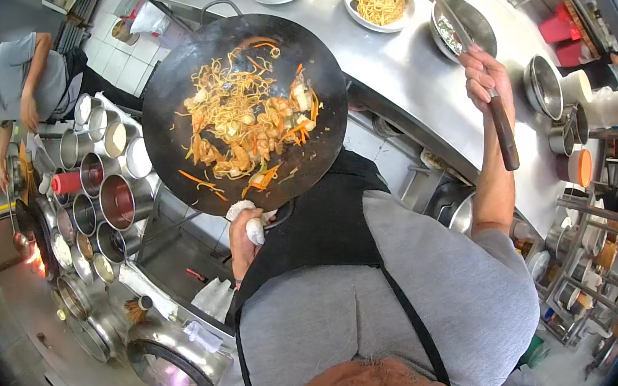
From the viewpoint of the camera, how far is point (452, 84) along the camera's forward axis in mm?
520

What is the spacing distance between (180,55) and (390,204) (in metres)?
0.538

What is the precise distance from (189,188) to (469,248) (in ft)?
1.602

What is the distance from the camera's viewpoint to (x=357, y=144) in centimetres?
137.0

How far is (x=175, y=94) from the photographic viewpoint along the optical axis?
44.7 centimetres

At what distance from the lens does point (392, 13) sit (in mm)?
457

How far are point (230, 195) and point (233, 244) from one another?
0.364 feet

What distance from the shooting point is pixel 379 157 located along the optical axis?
1371mm

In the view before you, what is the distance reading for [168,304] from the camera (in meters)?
0.630

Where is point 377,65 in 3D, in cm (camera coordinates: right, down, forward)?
(18.0, -32.7, 52.6)

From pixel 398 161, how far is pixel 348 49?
0.985 meters

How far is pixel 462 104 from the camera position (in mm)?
527

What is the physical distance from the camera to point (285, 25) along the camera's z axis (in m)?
0.422

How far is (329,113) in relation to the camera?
0.464 metres

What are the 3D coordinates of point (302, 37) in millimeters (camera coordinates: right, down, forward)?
(-14, -339, 433)

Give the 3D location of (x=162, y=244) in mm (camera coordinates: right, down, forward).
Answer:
(-734, 275, 1008)
